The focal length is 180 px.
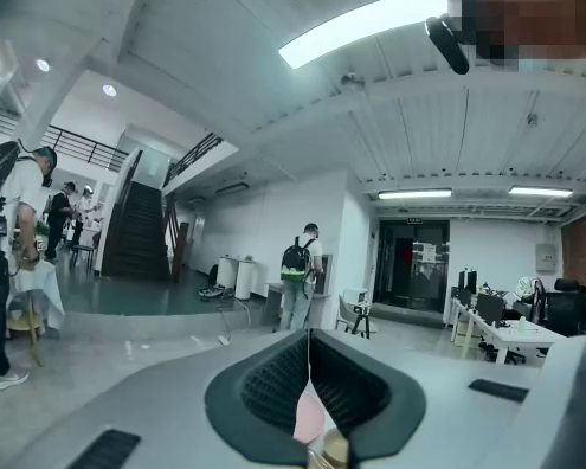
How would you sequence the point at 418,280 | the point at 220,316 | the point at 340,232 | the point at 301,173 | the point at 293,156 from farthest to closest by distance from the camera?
the point at 418,280
the point at 301,173
the point at 293,156
the point at 340,232
the point at 220,316

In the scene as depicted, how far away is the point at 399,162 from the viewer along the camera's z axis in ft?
8.924

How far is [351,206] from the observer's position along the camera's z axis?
10.624 feet

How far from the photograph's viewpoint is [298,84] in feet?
5.587

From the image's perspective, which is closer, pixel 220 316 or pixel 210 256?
pixel 220 316

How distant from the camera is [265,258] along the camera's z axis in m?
3.855

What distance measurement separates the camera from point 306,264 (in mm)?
2159

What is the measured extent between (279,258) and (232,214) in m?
2.364

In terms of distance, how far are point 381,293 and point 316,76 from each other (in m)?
5.602

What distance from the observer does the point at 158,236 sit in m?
4.742

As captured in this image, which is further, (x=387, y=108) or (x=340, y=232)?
(x=340, y=232)

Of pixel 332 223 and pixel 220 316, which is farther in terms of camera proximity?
pixel 332 223

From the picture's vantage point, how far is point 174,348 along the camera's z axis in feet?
5.547

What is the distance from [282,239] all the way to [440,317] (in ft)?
15.286

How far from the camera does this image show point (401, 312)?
13.900 feet

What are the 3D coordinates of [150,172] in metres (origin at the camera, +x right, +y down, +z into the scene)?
(-6.561, -2.890, 7.000)

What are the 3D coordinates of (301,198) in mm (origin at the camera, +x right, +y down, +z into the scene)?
(164, -740, 3619)

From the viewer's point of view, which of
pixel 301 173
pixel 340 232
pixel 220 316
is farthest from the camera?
pixel 301 173

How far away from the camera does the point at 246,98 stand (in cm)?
199.6

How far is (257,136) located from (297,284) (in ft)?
7.406

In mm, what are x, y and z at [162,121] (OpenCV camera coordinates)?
(-4718, -4063, 5169)

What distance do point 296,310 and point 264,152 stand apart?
2.566 metres

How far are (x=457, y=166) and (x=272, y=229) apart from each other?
12.475 ft
